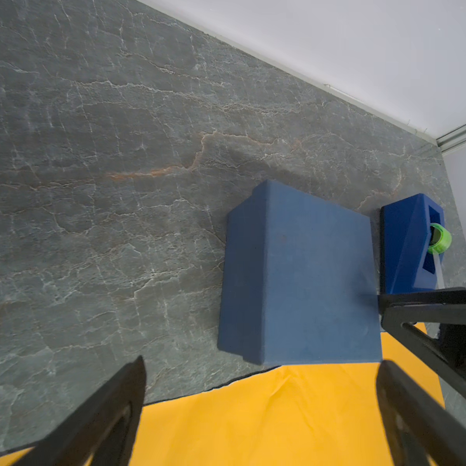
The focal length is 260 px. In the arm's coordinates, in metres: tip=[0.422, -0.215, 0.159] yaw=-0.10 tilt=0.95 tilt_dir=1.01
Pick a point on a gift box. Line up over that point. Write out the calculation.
Gift box: pixel (300, 278)
Going straight down, the gripper lands at: (155, 355)
Offset right in the picture ≈ 0.086 m
Offset up in the picture ≈ 0.053 m
Picture right, in the arm's axes = (cos(yaw), sin(yaw)) = (cos(-0.10), sin(-0.10)) = (0.995, -0.100)
Picture up, in the arm's axes = (-sin(yaw), cos(yaw)) = (0.100, 0.995)
Move = offset right × picture right + offset up × picture up = 0.086 × (0.995, -0.100) + 0.053 × (0.100, 0.995) = (0.091, 0.044) m
Target = tip + move = (0.422, -0.215) + (0.091, 0.044) = (0.513, -0.171) m
Distance to move = √(0.091² + 0.044²) = 0.101 m
Lined up before moving (within 0.02 m)? 0.101 ≥ 0.02, so no
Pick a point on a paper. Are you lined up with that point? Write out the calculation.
Paper: pixel (260, 416)
Going straight down, the gripper lands at: (155, 355)
Offset right in the picture ≈ 0.099 m
Offset up in the picture ≈ -0.051 m
Picture right, in the arm's axes = (cos(yaw), sin(yaw)) = (cos(-0.10), sin(-0.10)) = (0.995, -0.100)
Picture up, in the arm's axes = (-sin(yaw), cos(yaw)) = (0.100, 0.995)
Move = offset right × picture right + offset up × picture up = 0.099 × (0.995, -0.100) + (-0.051) × (0.100, 0.995) = (0.093, -0.061) m
Target = tip + move = (0.422, -0.215) + (0.093, -0.061) = (0.515, -0.276) m
Distance to move = √(0.093² + (-0.061)²) = 0.111 m
Lined up (within 0.02 m)? 0.111 ≥ 0.02, so no
